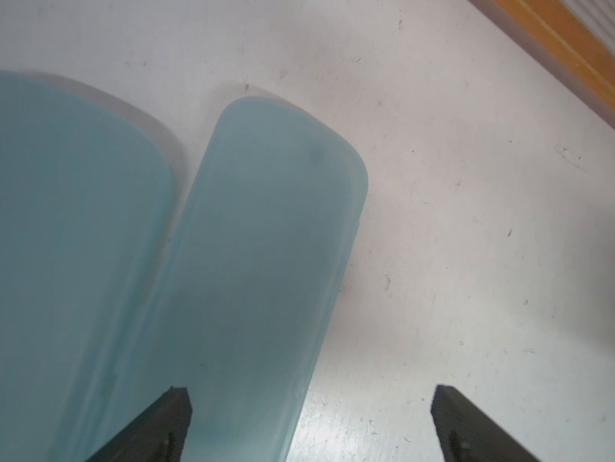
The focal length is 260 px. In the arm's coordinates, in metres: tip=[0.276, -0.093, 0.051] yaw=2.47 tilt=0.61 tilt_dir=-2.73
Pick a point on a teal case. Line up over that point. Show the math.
Teal case: pixel (41, 355)
Where the gripper would land: (277, 360)
Error right in the picture: about -0.094 m
Error up in the picture: about 0.012 m
Picture right, in the arm's axes = (cos(yaw), sin(yaw)) = (cos(2.47), sin(2.47)) = (-0.783, 0.622)
Picture up, in the arm's axes = (-sin(yaw), cos(yaw)) = (-0.622, -0.783)
Move = error right * picture right + error up * picture up = -0.094 * (-0.783, 0.622) + 0.012 * (-0.622, -0.783) = (0.066, -0.068) m
Target = tip + move = (0.276, -0.093) + (0.066, -0.068) = (0.342, -0.161) m
Distance to move = sqrt(0.066^2 + (-0.068)^2) = 0.095 m
Lined up to begin with (within 0.02 m)? 0.095 >= 0.02, so no
